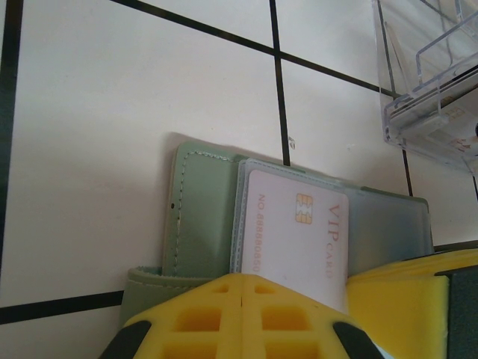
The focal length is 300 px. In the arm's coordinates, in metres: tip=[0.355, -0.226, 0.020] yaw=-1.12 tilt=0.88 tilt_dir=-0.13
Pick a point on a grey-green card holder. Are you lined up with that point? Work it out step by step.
Grey-green card holder: pixel (202, 217)
Going straight down, the gripper lands at: (221, 285)
Gap right in the image: about -0.011 m
Gap up in the image: about 0.024 m
Image right, in the arm's axes = (cos(yaw), sin(yaw)) = (cos(-1.12), sin(-1.12)) = (0.436, -0.900)
Image up, in the arm's axes = (-sin(yaw), cos(yaw)) = (0.900, 0.436)
Move = gap right * image right + gap up * image up = -0.011 * (0.436, -0.900) + 0.024 * (0.900, 0.436) = (0.017, 0.020) m
New position = tip + move = (0.355, -0.226) + (0.017, 0.020) = (0.372, -0.206) m
Distance to move = sqrt(0.017^2 + 0.020^2) = 0.026 m
Lined up (within 0.02 m)? 0.026 >= 0.02, so no
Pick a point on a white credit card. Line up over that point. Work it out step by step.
White credit card: pixel (299, 232)
Going straight down, the gripper lands at: (221, 285)
Gap right in the image: about 0.027 m
Gap up in the image: about 0.019 m
Image right, in the arm's axes = (cos(yaw), sin(yaw)) = (cos(-1.12), sin(-1.12)) = (0.436, -0.900)
Image up, in the arm's axes = (-sin(yaw), cos(yaw)) = (0.900, 0.436)
Move = gap right * image right + gap up * image up = 0.027 * (0.436, -0.900) + 0.019 * (0.900, 0.436) = (0.029, -0.016) m
New position = tip + move = (0.355, -0.226) + (0.029, -0.016) = (0.384, -0.242) m
Distance to move = sqrt(0.029^2 + (-0.016)^2) = 0.033 m
Already lined up (within 0.02 m)? 0.033 >= 0.02, so no
